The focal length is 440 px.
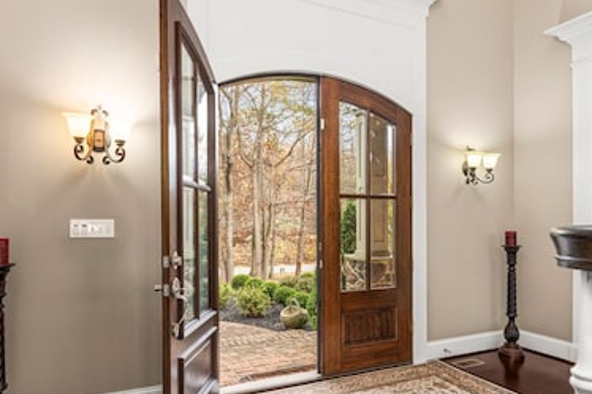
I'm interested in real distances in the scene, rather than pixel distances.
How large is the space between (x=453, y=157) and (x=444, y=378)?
1923 millimetres

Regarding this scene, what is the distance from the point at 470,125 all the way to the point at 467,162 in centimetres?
37

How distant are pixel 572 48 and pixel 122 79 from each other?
12.2ft

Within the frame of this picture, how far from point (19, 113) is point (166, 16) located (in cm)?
116

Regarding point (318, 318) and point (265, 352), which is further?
point (265, 352)

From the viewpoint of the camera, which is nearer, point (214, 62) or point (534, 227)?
point (214, 62)

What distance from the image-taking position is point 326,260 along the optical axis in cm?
346

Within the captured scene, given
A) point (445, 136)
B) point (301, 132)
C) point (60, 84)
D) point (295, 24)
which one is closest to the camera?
point (60, 84)

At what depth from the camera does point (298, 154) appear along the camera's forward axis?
7116 millimetres

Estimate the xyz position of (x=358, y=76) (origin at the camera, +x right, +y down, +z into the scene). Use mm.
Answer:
(504, -963, 3653)

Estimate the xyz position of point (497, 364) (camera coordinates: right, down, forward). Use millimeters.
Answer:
(1712, 1433, 3727)

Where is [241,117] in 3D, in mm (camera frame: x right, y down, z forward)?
(-836, -1188, 6830)

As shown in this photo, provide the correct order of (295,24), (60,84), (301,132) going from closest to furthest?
(60,84), (295,24), (301,132)

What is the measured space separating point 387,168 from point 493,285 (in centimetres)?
161

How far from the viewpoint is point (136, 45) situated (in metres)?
2.88

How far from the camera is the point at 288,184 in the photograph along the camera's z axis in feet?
23.5

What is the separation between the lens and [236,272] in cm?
705

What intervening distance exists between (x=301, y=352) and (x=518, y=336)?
2.04 metres

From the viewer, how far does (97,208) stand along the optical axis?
272 centimetres

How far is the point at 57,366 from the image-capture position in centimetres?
258

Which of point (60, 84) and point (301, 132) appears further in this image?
point (301, 132)

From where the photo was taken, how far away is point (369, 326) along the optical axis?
360cm

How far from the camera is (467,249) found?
412 centimetres
